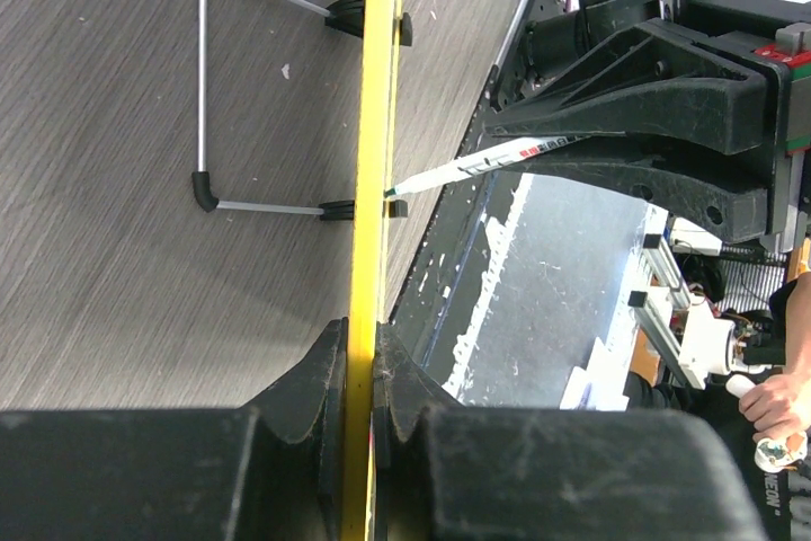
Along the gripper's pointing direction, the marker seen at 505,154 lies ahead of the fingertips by 0.109 m.
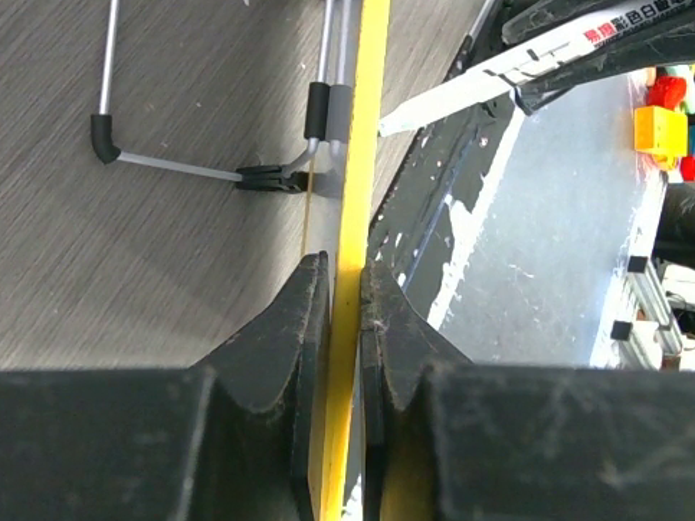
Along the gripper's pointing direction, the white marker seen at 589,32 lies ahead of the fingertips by 0.060 m.
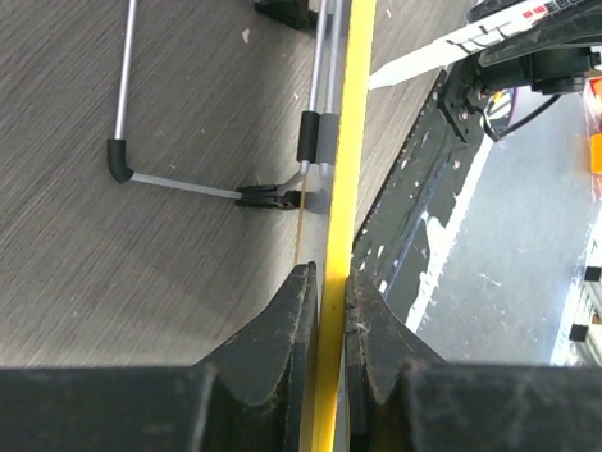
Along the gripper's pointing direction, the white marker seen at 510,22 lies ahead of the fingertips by 0.101 m.
